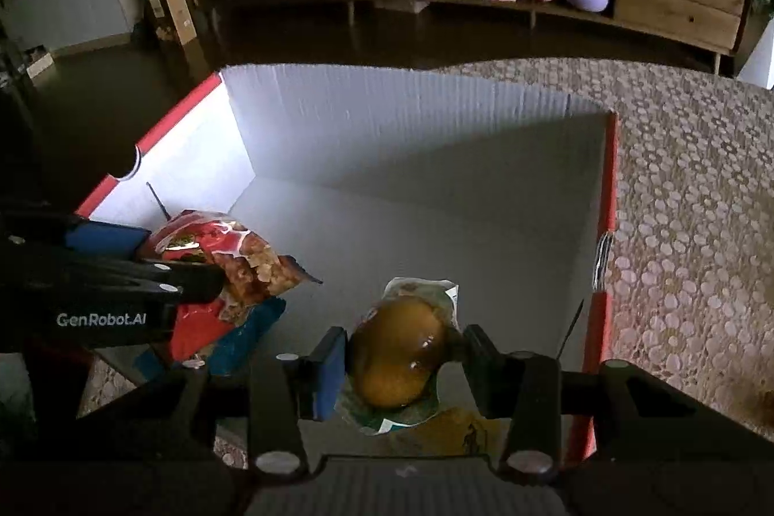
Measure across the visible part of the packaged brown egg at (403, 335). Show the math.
True size ≈ 5.4 cm
Edges: (385, 432), (415, 278)
Size in the image = √((415 − 385)² + (432 − 278)²) = 157 px
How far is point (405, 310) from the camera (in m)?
0.13
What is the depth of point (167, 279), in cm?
14.6
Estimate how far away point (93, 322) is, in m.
0.10
